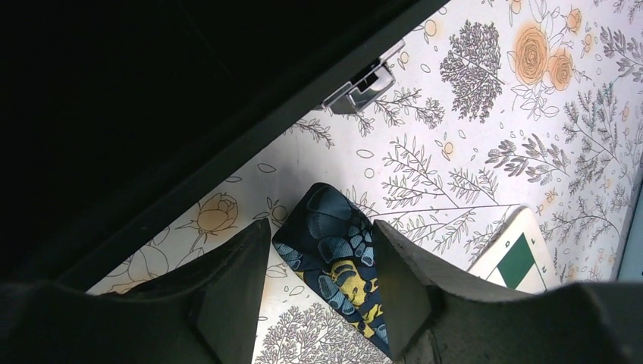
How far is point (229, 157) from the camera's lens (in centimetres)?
10.0

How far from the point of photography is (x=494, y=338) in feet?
0.149

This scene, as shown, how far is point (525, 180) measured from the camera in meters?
0.250

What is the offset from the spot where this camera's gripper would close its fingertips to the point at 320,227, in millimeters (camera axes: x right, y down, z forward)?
(1, 1, -1)

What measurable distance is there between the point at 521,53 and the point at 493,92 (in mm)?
38

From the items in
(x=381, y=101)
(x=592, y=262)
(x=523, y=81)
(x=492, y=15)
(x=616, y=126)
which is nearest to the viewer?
(x=381, y=101)

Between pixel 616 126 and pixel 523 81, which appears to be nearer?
pixel 523 81

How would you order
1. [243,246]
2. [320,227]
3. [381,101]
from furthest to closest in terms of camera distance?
[381,101], [320,227], [243,246]

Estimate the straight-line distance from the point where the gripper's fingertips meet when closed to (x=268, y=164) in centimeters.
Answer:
3.7

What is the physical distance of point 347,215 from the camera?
152 mm

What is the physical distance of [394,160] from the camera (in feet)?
0.619

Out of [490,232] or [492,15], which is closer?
[492,15]

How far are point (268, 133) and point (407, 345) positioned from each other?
7.2cm

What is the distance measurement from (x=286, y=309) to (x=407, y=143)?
11.5 centimetres

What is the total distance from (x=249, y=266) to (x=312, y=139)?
0.079 metres

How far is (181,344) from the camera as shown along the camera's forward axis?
58mm

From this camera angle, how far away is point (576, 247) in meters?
0.304

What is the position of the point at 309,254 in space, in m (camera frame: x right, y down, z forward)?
(-0.006, 0.032, 0.150)

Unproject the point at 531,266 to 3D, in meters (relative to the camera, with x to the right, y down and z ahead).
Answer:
(0.175, 0.068, 0.271)

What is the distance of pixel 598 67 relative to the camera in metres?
0.274

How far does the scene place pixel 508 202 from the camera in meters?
0.245

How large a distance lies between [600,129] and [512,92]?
134 millimetres

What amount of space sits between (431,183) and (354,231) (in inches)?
3.08

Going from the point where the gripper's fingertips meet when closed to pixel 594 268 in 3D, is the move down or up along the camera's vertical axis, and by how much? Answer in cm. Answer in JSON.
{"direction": "down", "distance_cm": 6.6}

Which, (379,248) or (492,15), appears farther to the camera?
(492,15)

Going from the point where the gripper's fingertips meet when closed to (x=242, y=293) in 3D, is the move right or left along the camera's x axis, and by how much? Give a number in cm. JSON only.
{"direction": "left", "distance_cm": 2.1}

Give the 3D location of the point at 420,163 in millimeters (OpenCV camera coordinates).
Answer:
(59, -13, 198)
